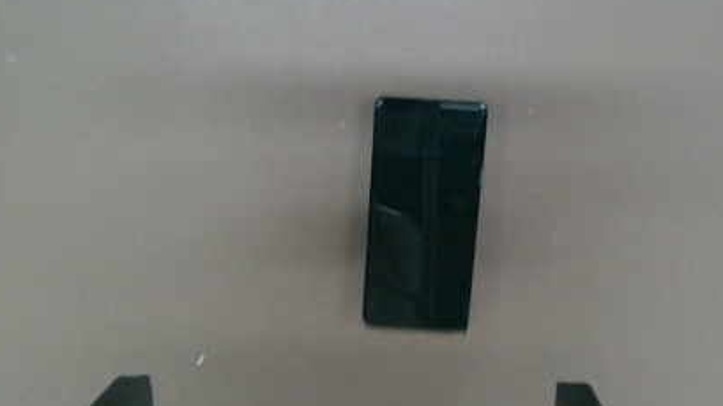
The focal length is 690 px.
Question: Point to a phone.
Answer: (426, 214)

